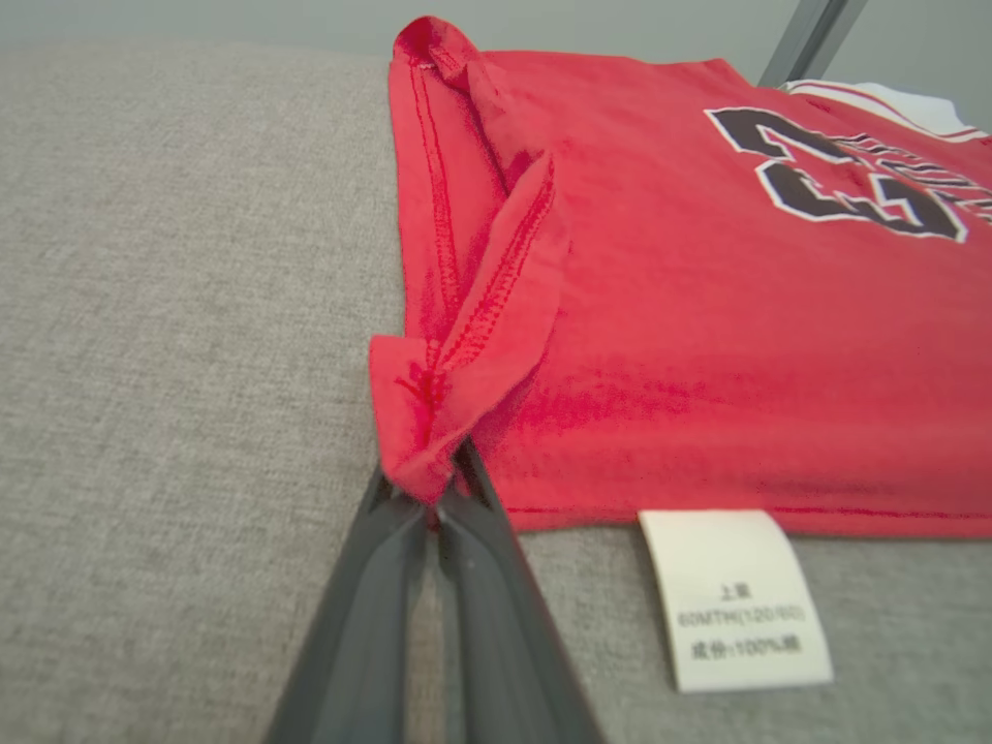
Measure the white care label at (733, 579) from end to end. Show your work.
Physical size: about 3.3 cm
Edges: (718, 509), (757, 689)
Size in pixels = sqrt((757 - 718)^2 + (689 - 509)^2) = 184 px
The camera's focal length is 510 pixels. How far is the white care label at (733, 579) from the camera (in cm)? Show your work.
Distance from the camera = focal length * physical size / size in pixels = 510 * 3.3 / 184 = 9.1 cm
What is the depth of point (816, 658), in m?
0.088
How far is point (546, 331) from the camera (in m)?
0.125
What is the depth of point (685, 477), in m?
0.107
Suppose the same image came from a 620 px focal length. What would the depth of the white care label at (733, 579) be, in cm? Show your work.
Distance from the camera = focal length * physical size / size in pixels = 620 * 3.3 / 184 = 11.1 cm
